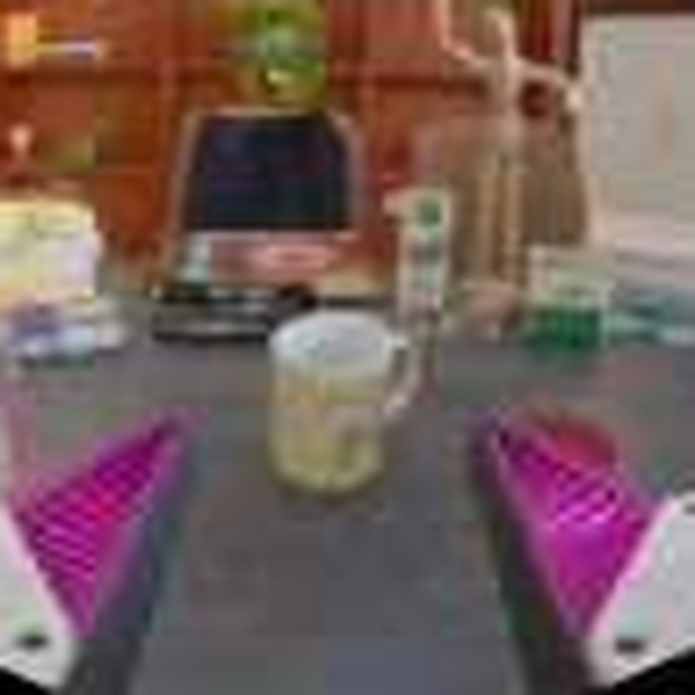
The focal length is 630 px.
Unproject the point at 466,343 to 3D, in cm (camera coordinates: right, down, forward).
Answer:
(11.8, 0.0, 62.7)

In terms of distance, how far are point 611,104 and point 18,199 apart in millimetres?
1265

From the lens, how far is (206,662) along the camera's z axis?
283 millimetres

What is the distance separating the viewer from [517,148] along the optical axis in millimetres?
625

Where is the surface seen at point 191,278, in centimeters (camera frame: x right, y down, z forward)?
(-15.7, -6.6, 62.7)

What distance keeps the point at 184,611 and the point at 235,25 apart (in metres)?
2.384

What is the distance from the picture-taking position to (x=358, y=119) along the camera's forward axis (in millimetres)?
2583

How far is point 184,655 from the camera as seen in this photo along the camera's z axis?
0.285 meters

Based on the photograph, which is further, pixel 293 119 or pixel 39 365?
pixel 293 119

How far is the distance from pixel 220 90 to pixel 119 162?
0.557 meters

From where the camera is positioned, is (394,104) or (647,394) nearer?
(647,394)

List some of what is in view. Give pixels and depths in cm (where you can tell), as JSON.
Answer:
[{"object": "tall glass", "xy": [423, 249]}, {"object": "round grey table", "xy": [314, 561], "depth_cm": 35.9}, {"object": "pale mug", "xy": [343, 401], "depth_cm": 38.8}, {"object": "colourful box", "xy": [3, 264], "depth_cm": 55.2}]

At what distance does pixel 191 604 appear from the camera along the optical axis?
1.046ft

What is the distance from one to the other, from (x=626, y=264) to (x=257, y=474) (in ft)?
1.564

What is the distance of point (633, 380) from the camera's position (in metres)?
0.555

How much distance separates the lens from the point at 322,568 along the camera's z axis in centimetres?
35.4

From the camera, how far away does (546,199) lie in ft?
4.195

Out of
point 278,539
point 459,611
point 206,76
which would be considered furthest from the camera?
point 206,76
